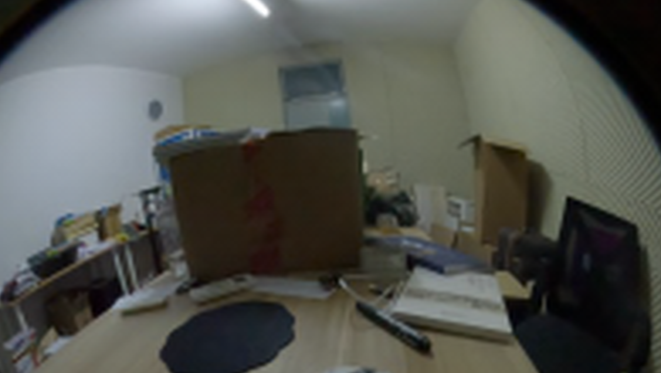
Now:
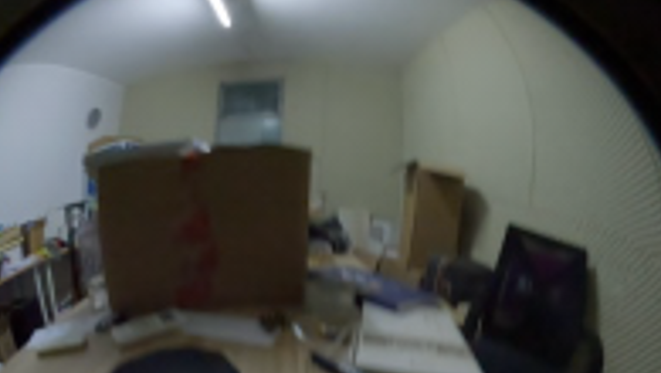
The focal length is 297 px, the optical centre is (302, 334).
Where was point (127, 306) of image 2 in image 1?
[204, 273]
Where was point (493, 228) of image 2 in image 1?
[557, 203]
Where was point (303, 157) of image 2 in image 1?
[350, 138]
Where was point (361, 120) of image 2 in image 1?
[424, 97]
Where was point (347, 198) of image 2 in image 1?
[422, 174]
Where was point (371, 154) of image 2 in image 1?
[439, 130]
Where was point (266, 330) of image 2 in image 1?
[324, 288]
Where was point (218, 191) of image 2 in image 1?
[277, 171]
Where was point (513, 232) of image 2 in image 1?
[571, 205]
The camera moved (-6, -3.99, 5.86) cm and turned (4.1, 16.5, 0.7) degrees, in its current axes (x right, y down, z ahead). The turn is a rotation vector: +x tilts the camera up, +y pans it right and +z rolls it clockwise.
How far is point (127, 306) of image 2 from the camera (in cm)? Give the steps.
Match in image 1: (204, 273)
Lens distortion: too large to triangulate
Depth by eye ≈ 53.0 cm
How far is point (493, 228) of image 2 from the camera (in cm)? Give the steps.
Match in image 1: (557, 203)
Lens distortion: too large to triangulate
Depth by eye ≈ 161.9 cm
